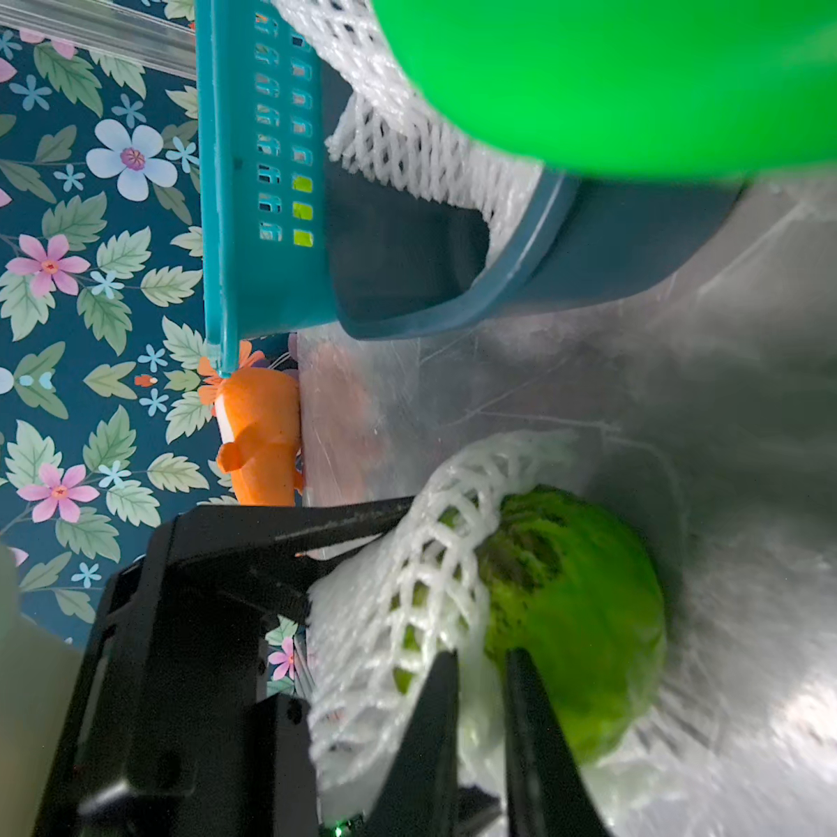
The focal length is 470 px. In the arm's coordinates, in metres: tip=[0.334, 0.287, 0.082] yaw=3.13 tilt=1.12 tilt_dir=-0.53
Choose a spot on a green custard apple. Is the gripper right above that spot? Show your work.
Green custard apple: at (581, 615)
Where the gripper would land: (483, 671)
Error right in the image ≈ 0.003 m
Error up in the image ≈ 0.007 m
Image right, in the arm's axes = (cos(yaw), sin(yaw)) = (cos(3.13), sin(3.13)) = (-1.000, 0.012)
Image up, in the arm's axes = (-sin(yaw), cos(yaw)) = (-0.012, -1.000)
Move = error right × image right + error up × image up = 0.003 × (-1.000, 0.012) + 0.007 × (-0.012, -1.000) = (-0.003, -0.007) m
New position = tip + move = (0.334, 0.287) + (-0.003, -0.007) = (0.331, 0.280) m
Length of the move = √((-0.003)² + (-0.007)²) = 0.008 m
Lined up (within 0.02 m)? 0.008 < 0.02, so yes
